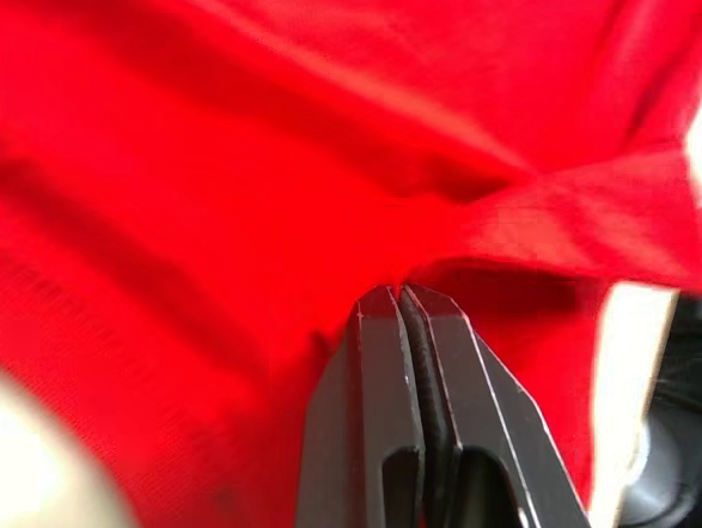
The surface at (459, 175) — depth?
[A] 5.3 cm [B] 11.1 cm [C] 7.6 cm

B

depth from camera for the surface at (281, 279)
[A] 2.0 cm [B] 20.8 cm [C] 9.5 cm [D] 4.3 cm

C

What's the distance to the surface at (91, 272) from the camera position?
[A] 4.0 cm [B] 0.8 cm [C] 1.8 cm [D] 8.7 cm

D

